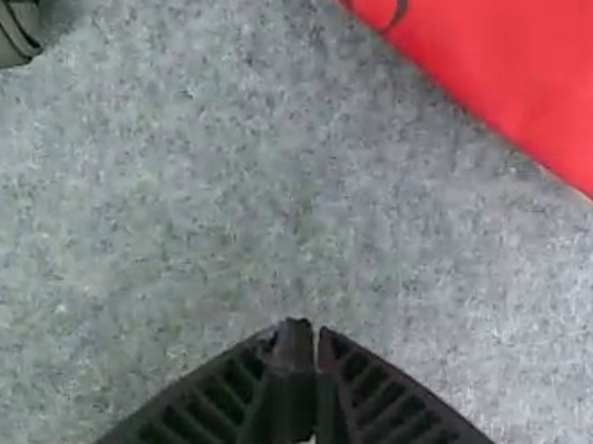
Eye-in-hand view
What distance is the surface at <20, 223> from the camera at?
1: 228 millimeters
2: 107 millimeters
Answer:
1
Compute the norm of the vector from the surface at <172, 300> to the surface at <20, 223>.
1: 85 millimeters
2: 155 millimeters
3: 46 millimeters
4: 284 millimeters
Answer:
3
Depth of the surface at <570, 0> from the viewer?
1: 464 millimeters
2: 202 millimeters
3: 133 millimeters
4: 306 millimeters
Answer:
2
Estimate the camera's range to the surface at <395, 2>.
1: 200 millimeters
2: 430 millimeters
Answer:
1
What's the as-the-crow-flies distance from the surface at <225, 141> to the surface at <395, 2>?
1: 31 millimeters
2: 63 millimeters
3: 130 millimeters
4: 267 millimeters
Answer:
2
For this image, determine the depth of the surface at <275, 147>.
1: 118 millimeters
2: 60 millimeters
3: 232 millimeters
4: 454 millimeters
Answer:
3
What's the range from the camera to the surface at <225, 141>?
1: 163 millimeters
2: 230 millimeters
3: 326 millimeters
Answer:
2
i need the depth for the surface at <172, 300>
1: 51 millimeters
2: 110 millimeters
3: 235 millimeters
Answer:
3
